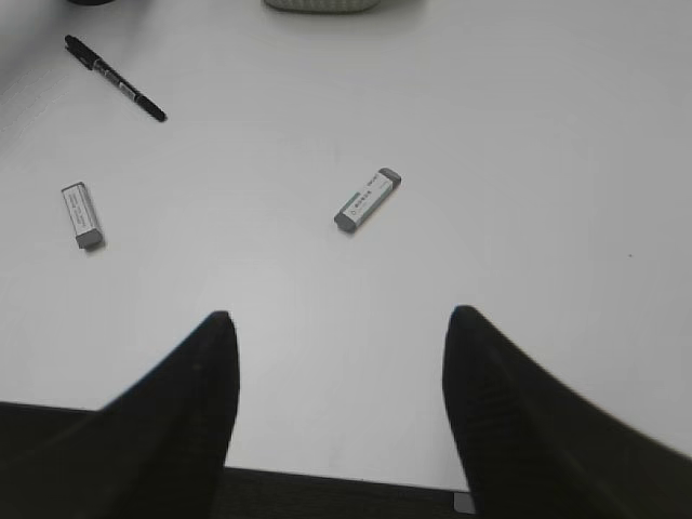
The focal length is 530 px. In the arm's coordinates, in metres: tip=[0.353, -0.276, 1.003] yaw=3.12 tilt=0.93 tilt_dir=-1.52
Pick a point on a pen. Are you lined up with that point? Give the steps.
Pen: at (114, 79)
Spot straight below the gripper: (373, 459)
Offset right in the image ≈ -0.210 m
Offset up in the image ≈ 0.306 m
Image right, in the arm's axes = (cos(yaw), sin(yaw)) = (cos(3.12), sin(3.12)) = (-1.000, 0.022)
Image up, in the arm's axes = (-sin(yaw), cos(yaw)) = (-0.022, -1.000)
Move = offset right × image right + offset up × image up = -0.210 × (-1.000, 0.022) + 0.306 × (-0.022, -1.000) = (0.203, -0.311) m
New position = tip + move = (0.353, -0.276) + (0.203, -0.311) = (0.556, -0.587) m
Length of the move = √(0.203² + (-0.311)²) = 0.371 m
Lined up (within 0.02 m)? 0.371 ≥ 0.02, so no
